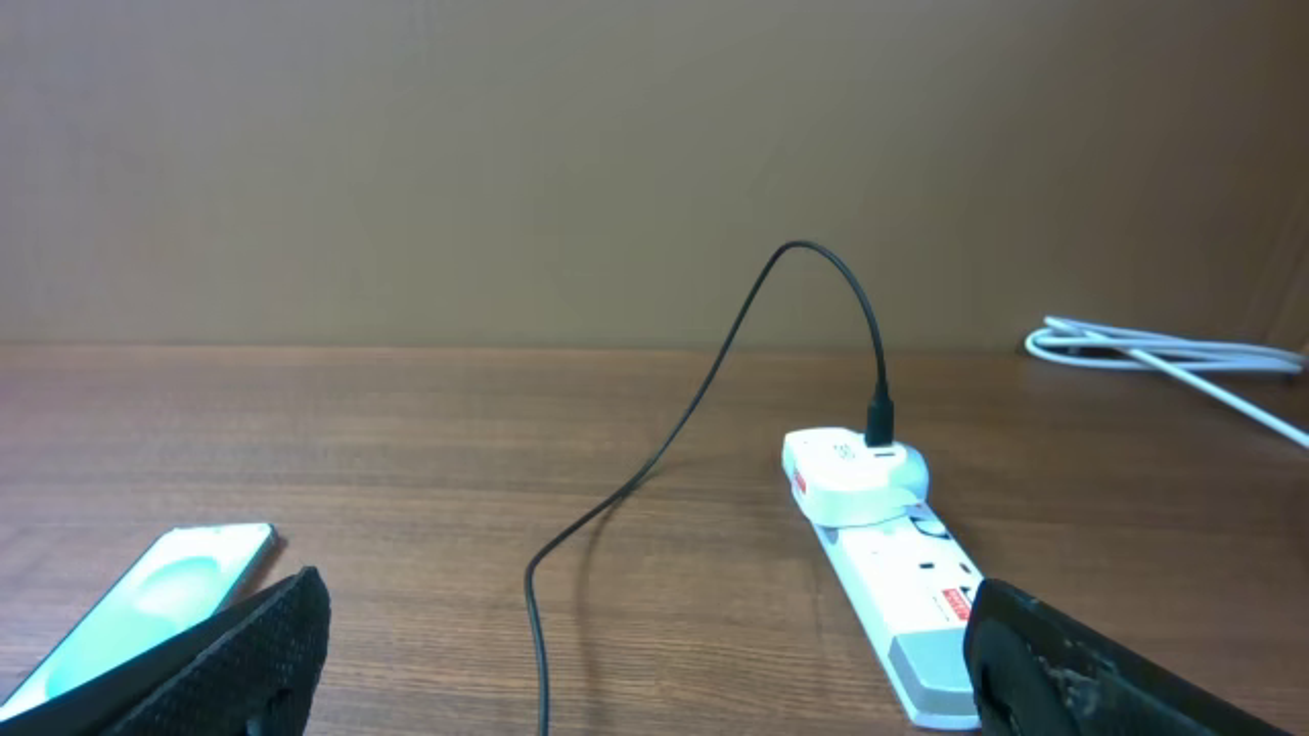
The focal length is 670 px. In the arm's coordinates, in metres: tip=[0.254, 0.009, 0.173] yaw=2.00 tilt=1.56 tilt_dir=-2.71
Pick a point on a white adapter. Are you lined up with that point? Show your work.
White adapter: at (860, 469)
Going straight down, the gripper lands: below the picture
Gap right in the picture ~ 0.111 m
Gap up in the picture ~ 0.231 m
Picture right, in the arm's axes = (cos(yaw), sin(yaw)) = (cos(2.00), sin(2.00)) = (-0.416, 0.909)
Picture up, in the arm's axes = (-sin(yaw), cos(yaw)) = (-0.909, -0.416)
Move = gap right * picture right + gap up * picture up = 0.111 * (-0.416, 0.909) + 0.231 * (-0.909, -0.416) = (-0.256, 0.005) m
Goal = tip + move = (0.254, 0.009) + (-0.256, 0.005) = (-0.002, 0.014) m
Length of the move = sqrt((-0.256)**2 + 0.005**2) = 0.256 m
Lined up (within 0.02 m)? 0.256 >= 0.02, so no
